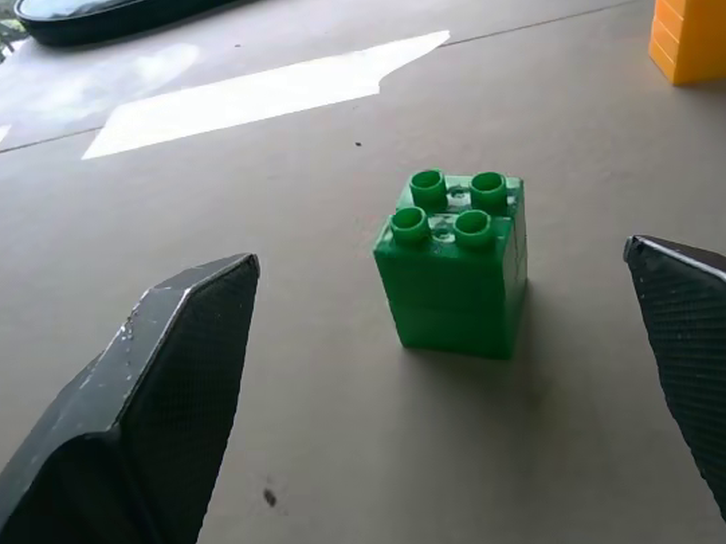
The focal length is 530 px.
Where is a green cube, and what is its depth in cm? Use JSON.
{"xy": [451, 250], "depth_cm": 11.8}
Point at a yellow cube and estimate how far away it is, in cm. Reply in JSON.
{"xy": [710, 2], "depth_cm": 19.6}
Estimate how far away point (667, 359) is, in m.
0.088
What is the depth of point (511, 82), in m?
0.238
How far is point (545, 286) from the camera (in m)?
0.148
